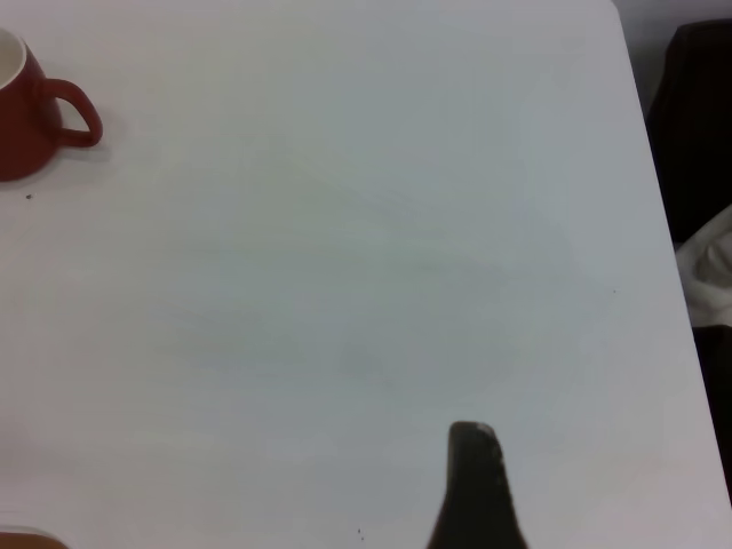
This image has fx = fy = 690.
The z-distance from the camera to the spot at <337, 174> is 60 centimeters.
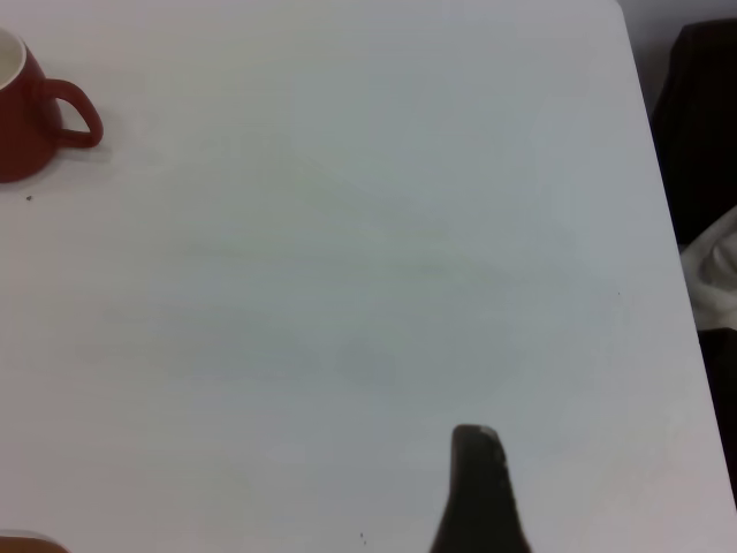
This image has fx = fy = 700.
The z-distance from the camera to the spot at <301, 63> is 66 centimeters.
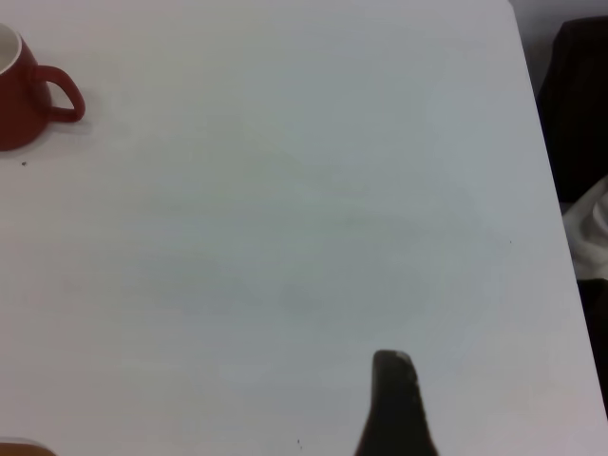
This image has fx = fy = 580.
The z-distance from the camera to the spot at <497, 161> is 61 centimeters.
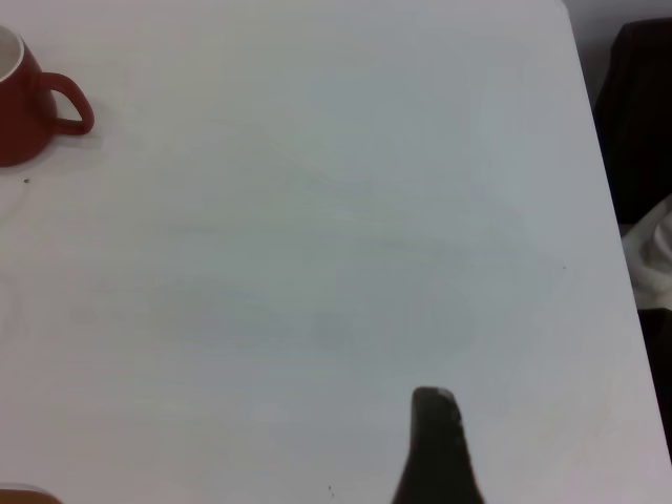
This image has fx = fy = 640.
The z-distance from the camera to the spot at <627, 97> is 96 centimeters.
